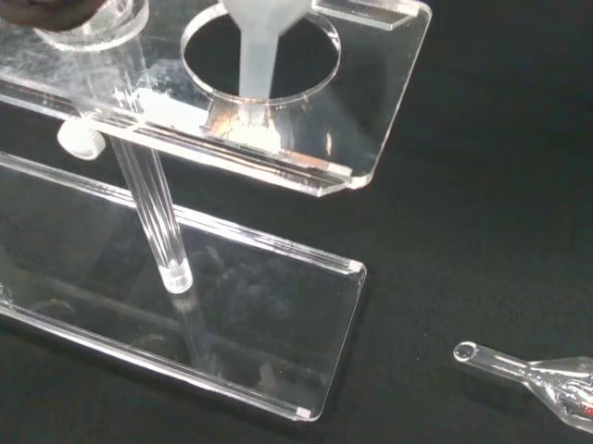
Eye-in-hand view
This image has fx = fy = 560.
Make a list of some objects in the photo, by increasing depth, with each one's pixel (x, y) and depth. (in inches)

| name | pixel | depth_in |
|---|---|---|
| clear glass flask | [564, 386] | 11.5 |
| clear acrylic rack | [134, 277] | 13.0 |

